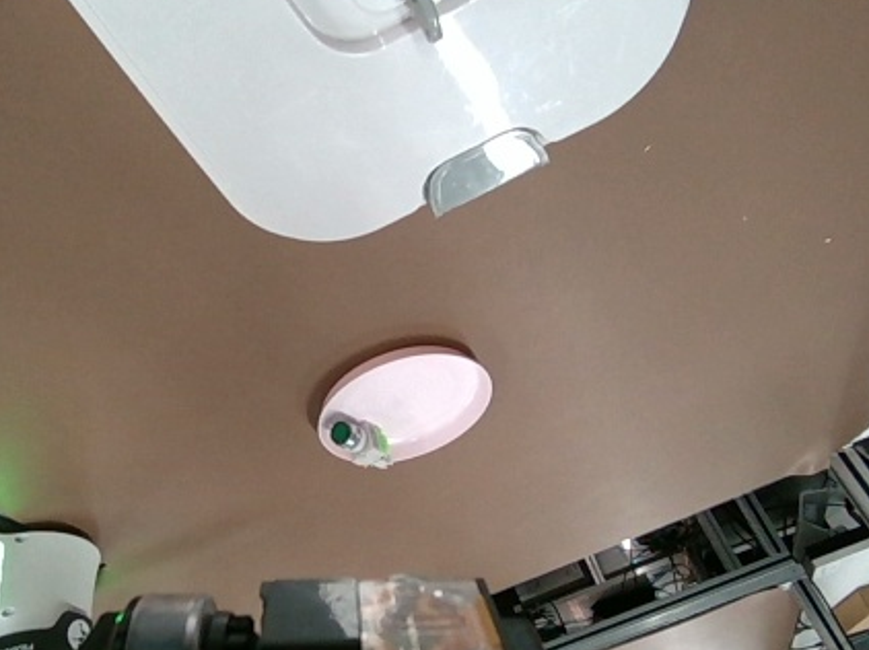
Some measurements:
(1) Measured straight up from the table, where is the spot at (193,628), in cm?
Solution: Its height is 40.5 cm.
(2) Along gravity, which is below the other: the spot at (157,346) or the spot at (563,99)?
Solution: It's the spot at (157,346).
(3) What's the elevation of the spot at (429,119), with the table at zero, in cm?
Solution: It's 15.1 cm up.
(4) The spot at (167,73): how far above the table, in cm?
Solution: It's 14.9 cm up.
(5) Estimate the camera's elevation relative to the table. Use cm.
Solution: The camera is at 45.6 cm.
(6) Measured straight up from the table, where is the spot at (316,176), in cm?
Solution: Its height is 15.2 cm.
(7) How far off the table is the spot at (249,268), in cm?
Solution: It's 0.0 cm up.
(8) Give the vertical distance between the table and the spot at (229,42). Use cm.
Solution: Its height is 15.0 cm.
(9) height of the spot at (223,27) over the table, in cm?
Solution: Its height is 15.0 cm.
